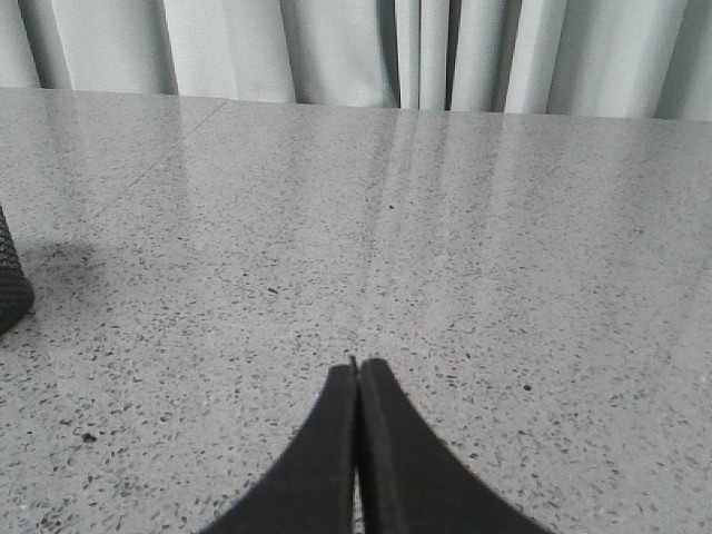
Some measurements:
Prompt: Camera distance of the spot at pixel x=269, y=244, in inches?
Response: ~12.3in

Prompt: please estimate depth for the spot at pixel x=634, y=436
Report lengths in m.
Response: ~0.197m

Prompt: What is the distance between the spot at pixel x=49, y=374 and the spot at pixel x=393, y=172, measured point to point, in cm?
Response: ~27.0cm

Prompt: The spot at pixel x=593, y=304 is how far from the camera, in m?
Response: ~0.268m

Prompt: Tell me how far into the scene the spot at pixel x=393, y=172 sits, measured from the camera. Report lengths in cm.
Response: ~41.4cm

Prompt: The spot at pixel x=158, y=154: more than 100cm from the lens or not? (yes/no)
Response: No

